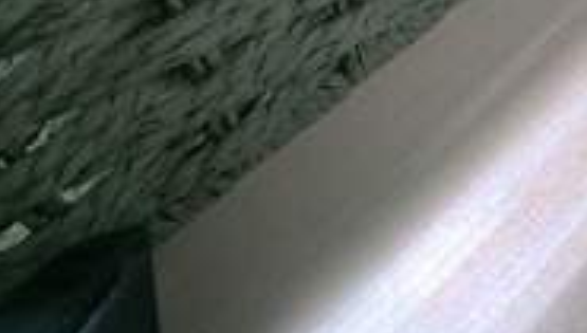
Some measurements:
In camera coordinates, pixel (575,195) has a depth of four inches.
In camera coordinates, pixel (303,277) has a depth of four inches.
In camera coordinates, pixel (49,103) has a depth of three inches.
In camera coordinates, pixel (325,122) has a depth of five inches.
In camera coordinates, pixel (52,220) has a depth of three inches.
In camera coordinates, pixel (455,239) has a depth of four inches.
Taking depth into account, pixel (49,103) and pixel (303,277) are two inches apart.
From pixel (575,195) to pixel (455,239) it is one inch.
